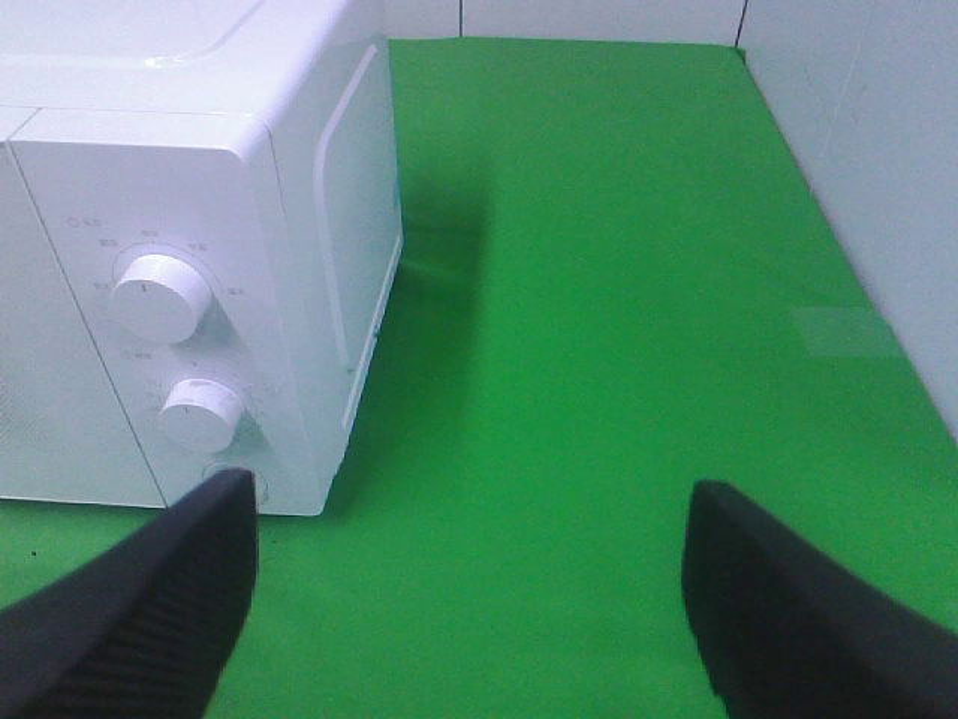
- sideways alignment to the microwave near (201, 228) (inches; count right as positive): -4
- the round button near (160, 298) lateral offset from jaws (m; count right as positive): -0.13
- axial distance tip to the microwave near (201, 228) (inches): 8
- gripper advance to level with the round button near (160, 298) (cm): 20
